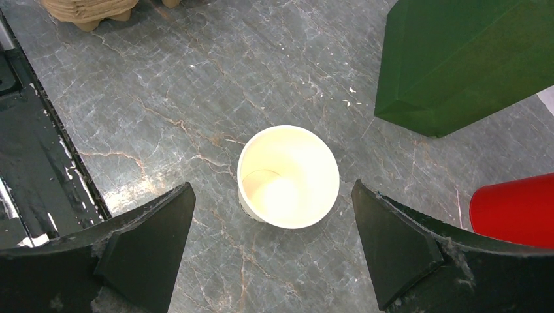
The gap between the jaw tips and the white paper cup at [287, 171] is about 176mm.
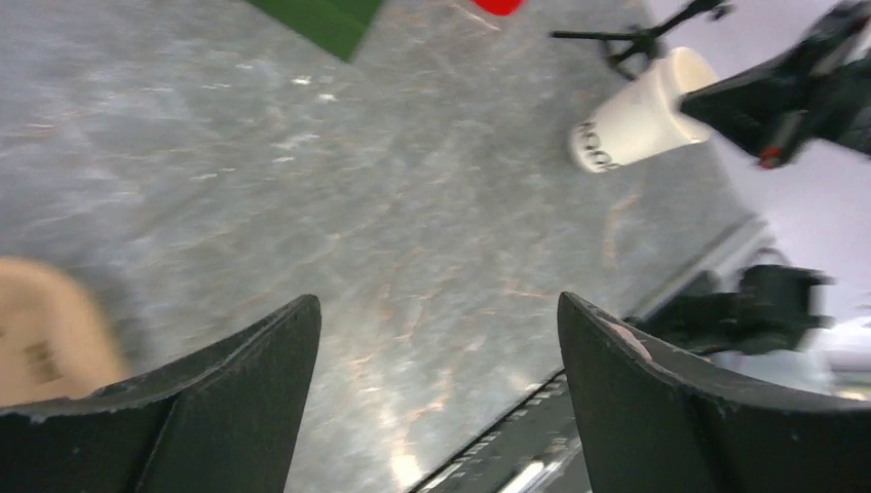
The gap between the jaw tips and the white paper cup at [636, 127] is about 364mm.
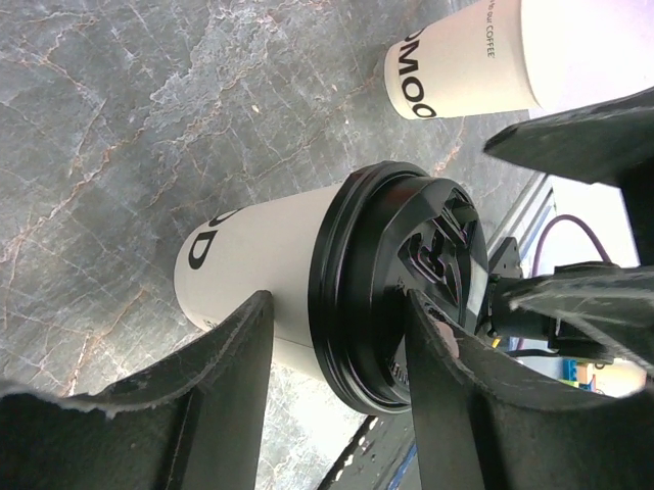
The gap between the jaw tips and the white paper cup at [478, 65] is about 213mm.
